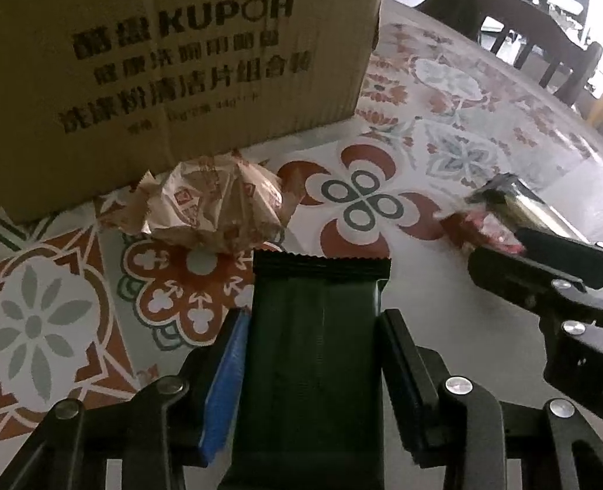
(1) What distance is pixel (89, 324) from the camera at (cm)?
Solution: 13.6 cm
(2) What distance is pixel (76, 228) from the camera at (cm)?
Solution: 16.5 cm
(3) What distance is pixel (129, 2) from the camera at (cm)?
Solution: 10.6 cm
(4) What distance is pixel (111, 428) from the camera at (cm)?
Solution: 6.8 cm
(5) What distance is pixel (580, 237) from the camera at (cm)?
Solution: 17.5 cm
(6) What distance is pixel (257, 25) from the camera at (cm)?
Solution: 14.5 cm
